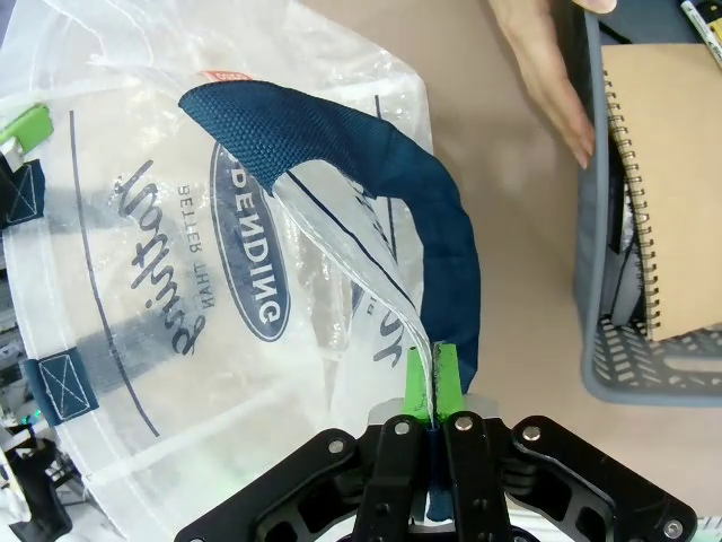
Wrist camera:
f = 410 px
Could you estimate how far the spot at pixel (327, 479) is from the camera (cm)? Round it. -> Roughly 9 cm.
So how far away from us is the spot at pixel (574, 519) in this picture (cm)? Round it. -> Roughly 8 cm.
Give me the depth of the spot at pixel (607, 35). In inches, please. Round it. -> Roughly 10 in.
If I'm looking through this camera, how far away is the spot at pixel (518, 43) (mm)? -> Roughly 218 mm.
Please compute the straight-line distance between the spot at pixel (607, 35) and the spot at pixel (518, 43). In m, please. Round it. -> Roughly 0.12 m.
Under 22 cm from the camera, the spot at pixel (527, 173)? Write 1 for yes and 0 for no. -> 0
